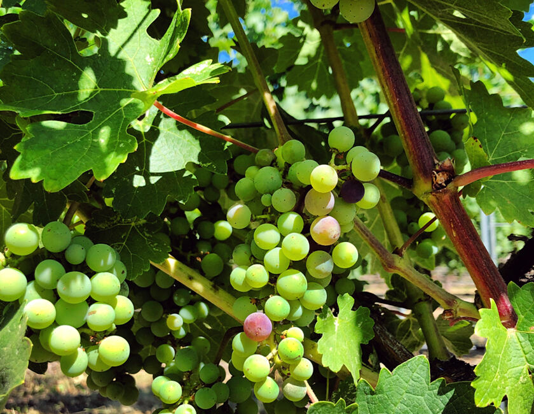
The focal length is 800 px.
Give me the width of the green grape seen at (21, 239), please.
1.2 centimeters or so.
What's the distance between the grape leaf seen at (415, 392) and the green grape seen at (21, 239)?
Best guess: 16.0 centimeters.
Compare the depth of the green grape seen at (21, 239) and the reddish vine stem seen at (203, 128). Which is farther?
The reddish vine stem is further.
